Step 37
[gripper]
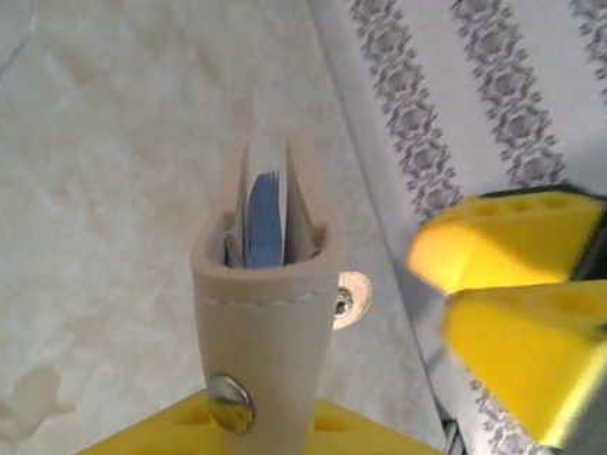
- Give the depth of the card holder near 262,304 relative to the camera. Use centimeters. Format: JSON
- {"result_cm": 5.8}
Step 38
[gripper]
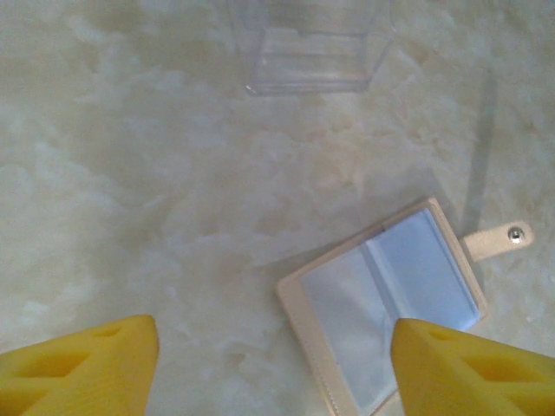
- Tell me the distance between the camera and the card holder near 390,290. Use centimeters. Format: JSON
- {"result_cm": 24.2}
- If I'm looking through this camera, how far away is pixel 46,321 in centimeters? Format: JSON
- {"result_cm": 17.9}
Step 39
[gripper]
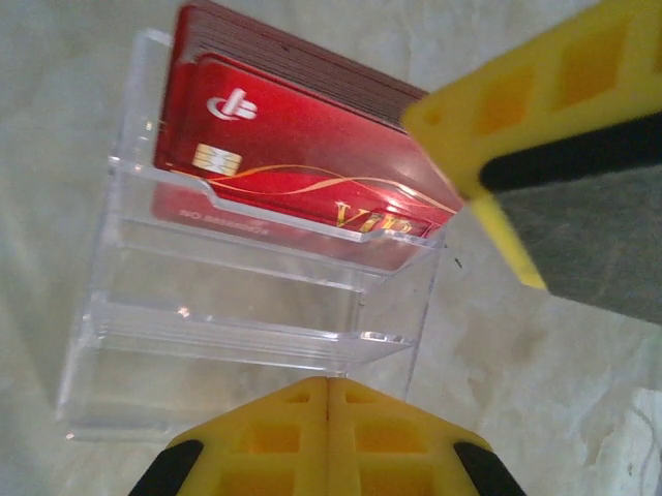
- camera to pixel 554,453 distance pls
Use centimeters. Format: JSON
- {"result_cm": 23.0}
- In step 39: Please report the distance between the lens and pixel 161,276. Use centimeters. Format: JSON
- {"result_cm": 15.4}
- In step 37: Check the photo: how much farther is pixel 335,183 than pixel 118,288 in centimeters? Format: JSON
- {"result_cm": 36.2}
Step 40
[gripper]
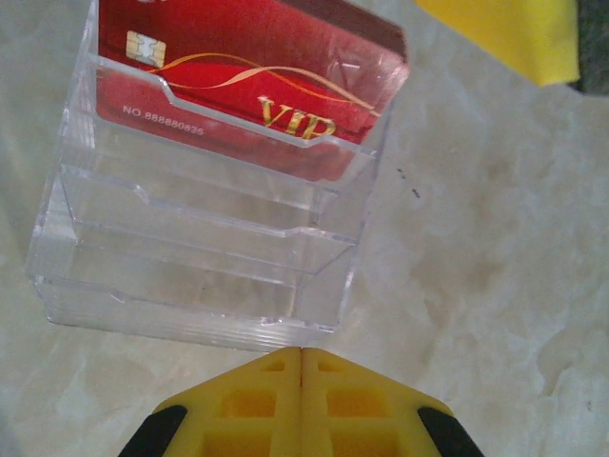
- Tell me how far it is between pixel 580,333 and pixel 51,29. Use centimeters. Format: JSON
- {"result_cm": 34.4}
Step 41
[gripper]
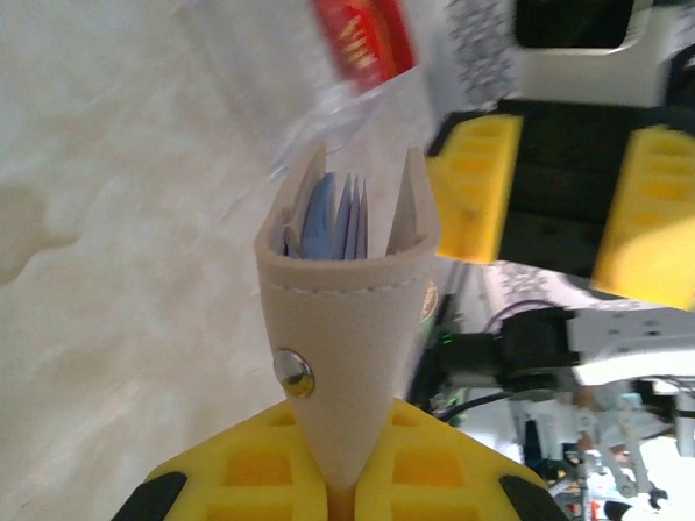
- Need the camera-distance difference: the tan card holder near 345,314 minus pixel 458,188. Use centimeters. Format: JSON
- {"result_cm": -8.4}
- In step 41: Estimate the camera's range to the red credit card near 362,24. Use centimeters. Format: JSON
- {"result_cm": 28.4}
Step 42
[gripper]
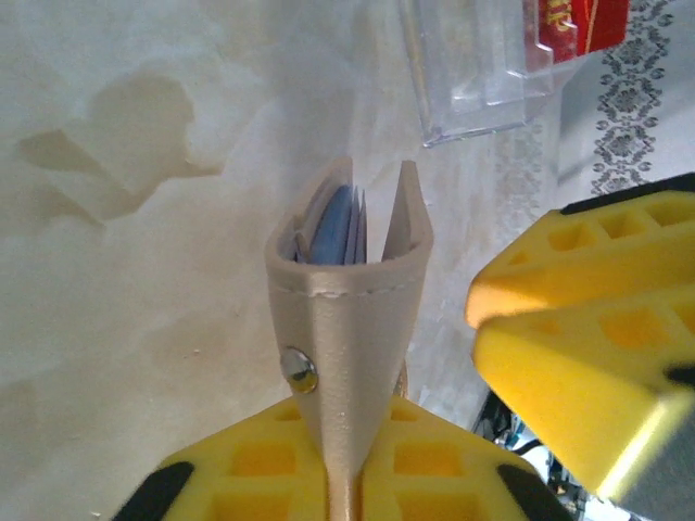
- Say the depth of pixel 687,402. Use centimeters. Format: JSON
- {"result_cm": 6.7}
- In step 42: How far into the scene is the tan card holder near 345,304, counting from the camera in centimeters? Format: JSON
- {"result_cm": 5.3}
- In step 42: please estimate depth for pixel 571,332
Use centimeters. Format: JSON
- {"result_cm": 8.4}
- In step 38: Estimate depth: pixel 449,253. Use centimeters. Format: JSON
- {"result_cm": 26.6}
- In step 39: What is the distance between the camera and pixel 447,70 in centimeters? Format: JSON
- {"result_cm": 22.0}
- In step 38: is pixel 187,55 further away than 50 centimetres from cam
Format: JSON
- {"result": false}
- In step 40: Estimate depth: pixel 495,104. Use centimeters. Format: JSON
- {"result_cm": 24.3}
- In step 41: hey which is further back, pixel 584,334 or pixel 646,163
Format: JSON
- {"result": "pixel 584,334"}
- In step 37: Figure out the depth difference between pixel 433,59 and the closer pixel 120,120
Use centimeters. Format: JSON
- {"result_cm": 44.8}
